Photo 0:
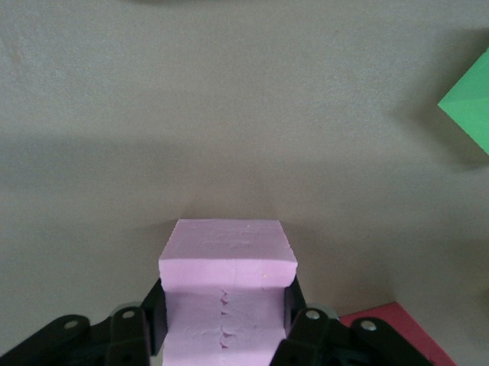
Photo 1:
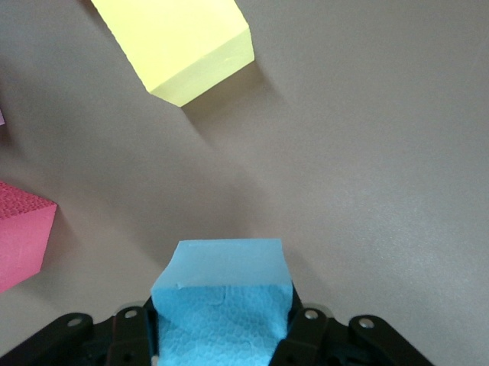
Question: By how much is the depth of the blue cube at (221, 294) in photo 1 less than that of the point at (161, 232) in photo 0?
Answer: 69 mm

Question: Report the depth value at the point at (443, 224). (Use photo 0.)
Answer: approximately 197 mm

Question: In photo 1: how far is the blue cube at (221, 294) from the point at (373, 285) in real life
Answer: approximately 149 mm

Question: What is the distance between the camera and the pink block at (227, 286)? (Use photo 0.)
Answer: approximately 135 mm

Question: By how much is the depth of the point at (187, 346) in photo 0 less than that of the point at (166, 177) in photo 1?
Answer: 82 mm

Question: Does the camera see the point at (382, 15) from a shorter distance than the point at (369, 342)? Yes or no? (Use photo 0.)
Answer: no

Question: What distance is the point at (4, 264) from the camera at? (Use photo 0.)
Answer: approximately 183 mm

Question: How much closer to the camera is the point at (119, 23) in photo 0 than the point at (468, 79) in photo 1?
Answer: 35 mm

